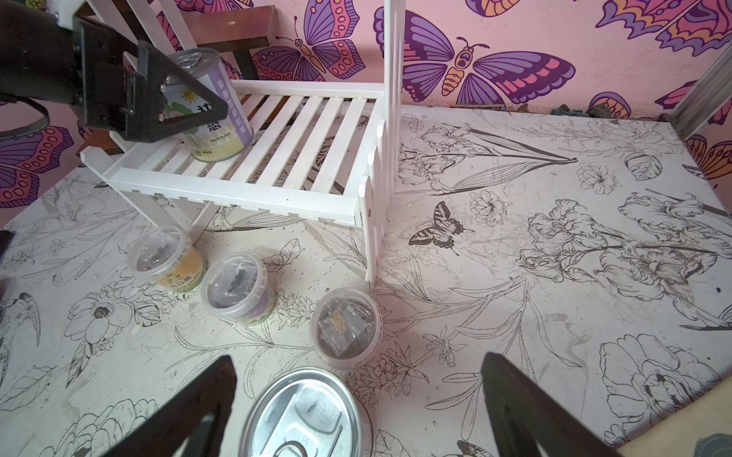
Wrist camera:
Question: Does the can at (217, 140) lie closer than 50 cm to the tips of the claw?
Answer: yes

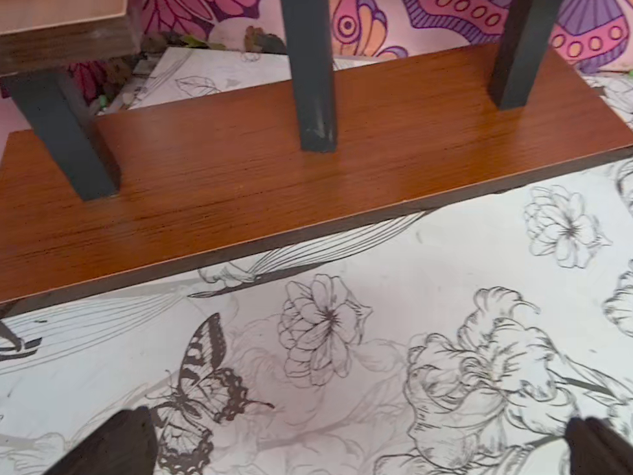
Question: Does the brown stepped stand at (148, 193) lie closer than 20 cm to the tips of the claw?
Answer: no

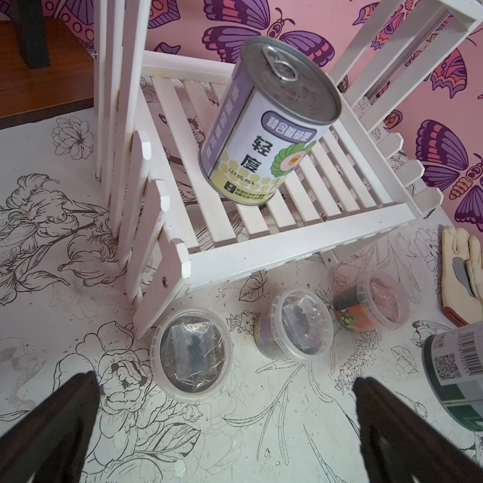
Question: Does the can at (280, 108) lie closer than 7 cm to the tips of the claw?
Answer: no

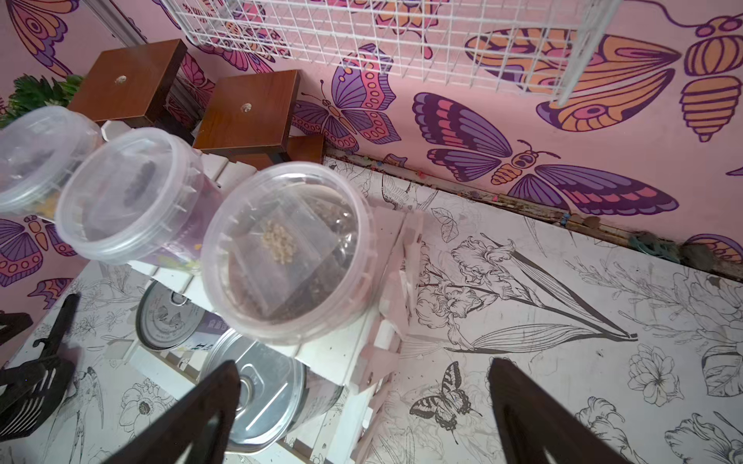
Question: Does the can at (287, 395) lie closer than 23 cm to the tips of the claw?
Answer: yes

